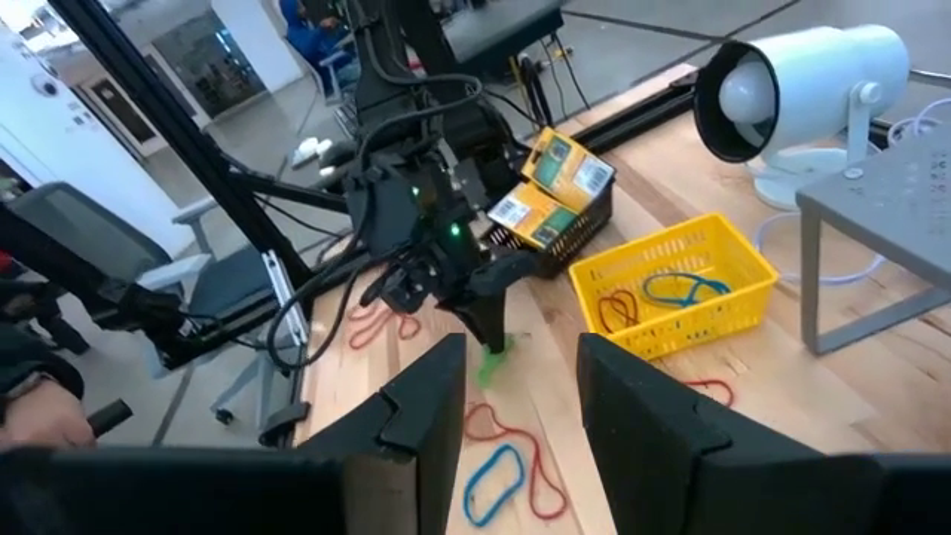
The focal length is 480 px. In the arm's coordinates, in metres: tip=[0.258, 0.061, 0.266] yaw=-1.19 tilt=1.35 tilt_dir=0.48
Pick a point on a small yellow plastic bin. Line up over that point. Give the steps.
Small yellow plastic bin: at (702, 247)
Spot straight below the gripper: below the image
Offset right in the image: about 0.123 m
Offset up in the image: about 0.328 m
Image right, in the arm's axes = (cos(yaw), sin(yaw)) = (cos(-1.19), sin(-1.19)) = (0.372, -0.928)
Image up, in the arm's axes = (-sin(yaw), cos(yaw)) = (0.928, 0.372)
Move = offset right * image right + offset up * image up = 0.123 * (0.372, -0.928) + 0.328 * (0.928, 0.372) = (0.350, 0.008) m
Target = tip + move = (0.258, 0.061) + (0.350, 0.008) = (0.608, 0.069) m
Length of the move = sqrt(0.350^2 + 0.008^2) = 0.350 m
Lined up before the move (within 0.02 m)? 0.350 >= 0.02, so no
